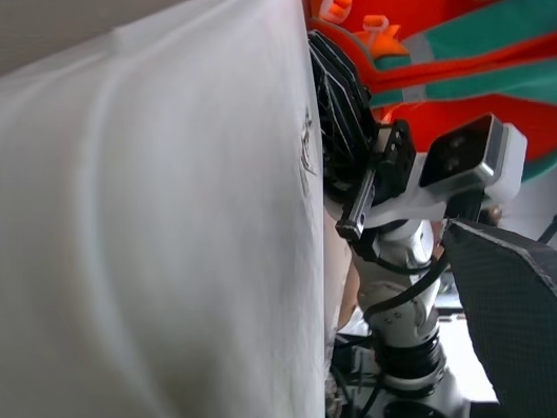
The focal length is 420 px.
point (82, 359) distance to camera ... 65 mm
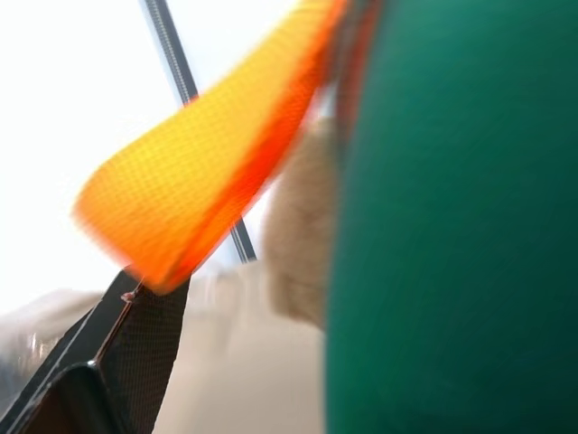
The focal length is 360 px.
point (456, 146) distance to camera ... 61 mm
